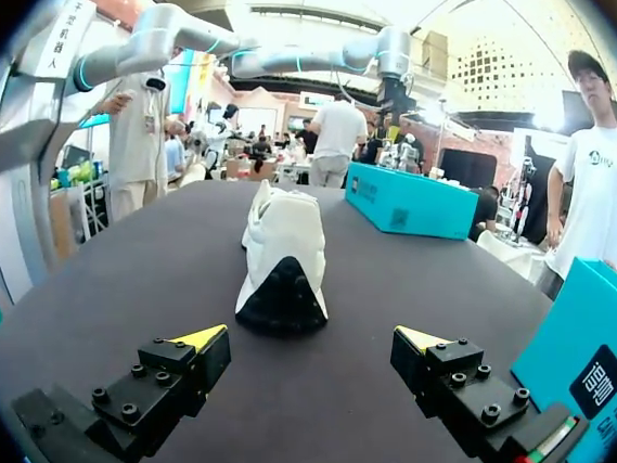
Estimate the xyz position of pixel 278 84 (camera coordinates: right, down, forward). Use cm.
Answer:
(-101.8, -494.5, 644.1)

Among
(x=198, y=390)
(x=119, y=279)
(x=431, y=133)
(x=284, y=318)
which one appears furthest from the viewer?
(x=431, y=133)

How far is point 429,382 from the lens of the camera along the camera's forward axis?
2.42 inches

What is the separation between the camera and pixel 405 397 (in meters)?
0.134

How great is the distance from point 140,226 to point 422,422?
1.832 feet

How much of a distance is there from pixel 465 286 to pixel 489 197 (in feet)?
6.749

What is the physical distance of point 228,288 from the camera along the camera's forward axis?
252 mm

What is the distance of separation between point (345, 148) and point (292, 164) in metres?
0.752

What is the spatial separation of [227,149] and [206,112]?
7.014ft

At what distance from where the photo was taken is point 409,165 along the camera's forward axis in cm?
445.4

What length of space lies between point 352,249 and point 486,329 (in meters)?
0.262

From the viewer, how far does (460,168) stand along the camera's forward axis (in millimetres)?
4818

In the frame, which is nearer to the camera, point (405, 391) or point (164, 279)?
point (405, 391)

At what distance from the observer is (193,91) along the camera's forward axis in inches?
148.68

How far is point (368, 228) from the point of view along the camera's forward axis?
1.765 ft

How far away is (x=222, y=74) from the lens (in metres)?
4.752

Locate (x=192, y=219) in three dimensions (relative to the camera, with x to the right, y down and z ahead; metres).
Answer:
(-0.259, -0.030, 0.464)

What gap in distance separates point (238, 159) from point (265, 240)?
2753 millimetres

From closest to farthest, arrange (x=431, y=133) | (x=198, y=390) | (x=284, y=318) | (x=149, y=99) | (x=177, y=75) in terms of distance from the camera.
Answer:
(x=198, y=390) → (x=284, y=318) → (x=149, y=99) → (x=177, y=75) → (x=431, y=133)

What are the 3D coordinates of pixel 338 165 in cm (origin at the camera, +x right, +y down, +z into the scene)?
(31.2, -69.0, 229.5)

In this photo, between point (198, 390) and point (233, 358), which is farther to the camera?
point (233, 358)

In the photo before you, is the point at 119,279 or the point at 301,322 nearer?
the point at 301,322

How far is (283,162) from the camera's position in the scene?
2.781m
